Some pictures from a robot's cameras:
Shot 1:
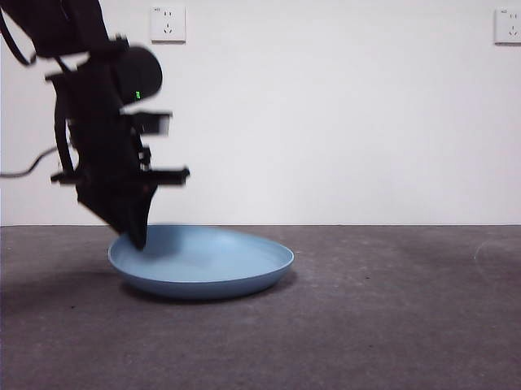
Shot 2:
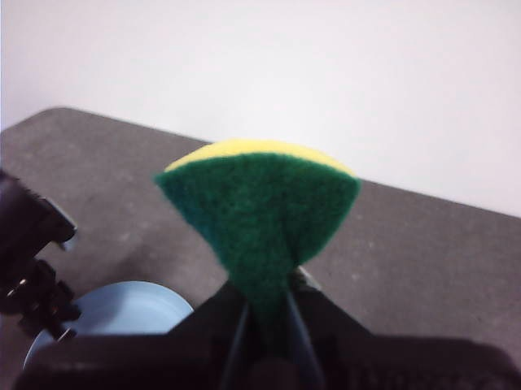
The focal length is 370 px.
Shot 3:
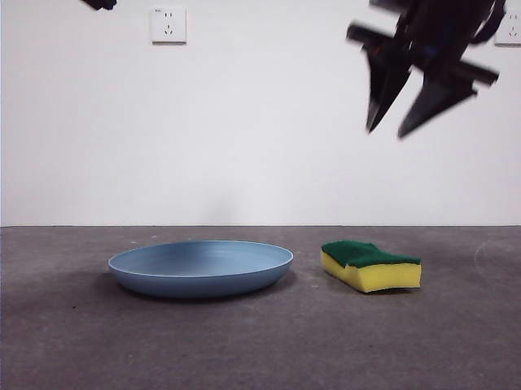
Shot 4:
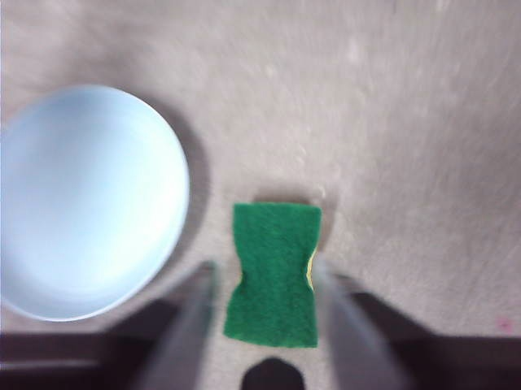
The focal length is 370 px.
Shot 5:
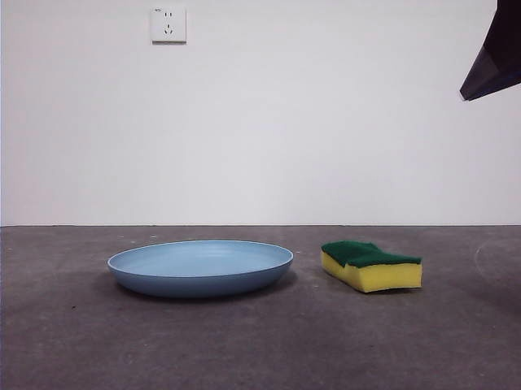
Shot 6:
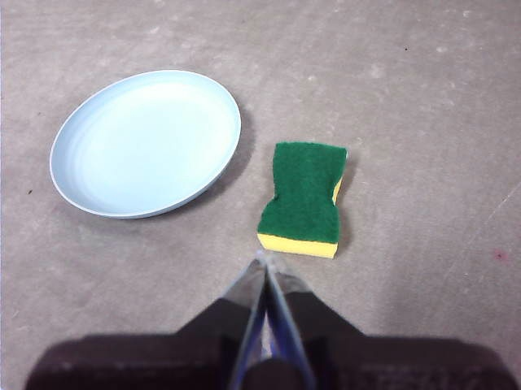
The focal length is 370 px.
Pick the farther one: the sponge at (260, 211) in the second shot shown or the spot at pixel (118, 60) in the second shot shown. the spot at pixel (118, 60) in the second shot shown
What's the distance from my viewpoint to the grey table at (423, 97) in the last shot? roughly 15.9 inches
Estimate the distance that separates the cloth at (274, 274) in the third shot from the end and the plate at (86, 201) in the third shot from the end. roughly 7.3 inches
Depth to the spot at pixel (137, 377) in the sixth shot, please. roughly 2.1 inches
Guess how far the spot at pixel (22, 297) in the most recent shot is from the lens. roughly 12.8 inches
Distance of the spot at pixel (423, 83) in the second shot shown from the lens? roughly 24.9 inches
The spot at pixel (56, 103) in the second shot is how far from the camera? roughly 37.4 inches
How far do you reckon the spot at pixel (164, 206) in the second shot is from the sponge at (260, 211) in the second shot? roughly 24.3 inches
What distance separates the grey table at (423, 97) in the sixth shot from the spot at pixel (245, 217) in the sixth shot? roughly 9.4 inches
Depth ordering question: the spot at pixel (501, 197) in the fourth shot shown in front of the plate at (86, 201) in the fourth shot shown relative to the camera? yes
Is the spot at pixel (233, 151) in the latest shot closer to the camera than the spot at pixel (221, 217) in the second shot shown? no
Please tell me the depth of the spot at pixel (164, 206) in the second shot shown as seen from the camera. roughly 26.8 inches
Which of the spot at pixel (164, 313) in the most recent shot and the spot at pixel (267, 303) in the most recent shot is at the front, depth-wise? the spot at pixel (267, 303) in the most recent shot
